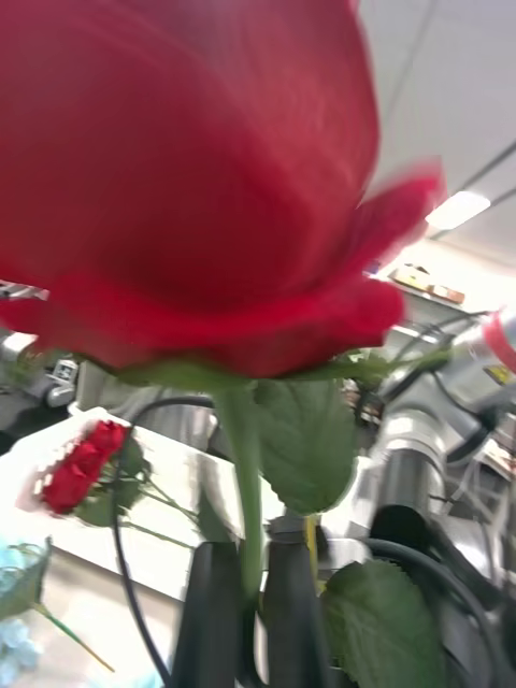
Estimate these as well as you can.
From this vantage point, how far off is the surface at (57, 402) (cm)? about 225.6 centimetres
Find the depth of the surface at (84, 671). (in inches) about 17.0 inches
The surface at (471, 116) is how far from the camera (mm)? about 2774 millimetres
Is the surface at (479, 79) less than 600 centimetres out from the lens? yes
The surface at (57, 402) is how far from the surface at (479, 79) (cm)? about 302.4 centimetres
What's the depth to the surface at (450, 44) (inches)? about 89.0 inches
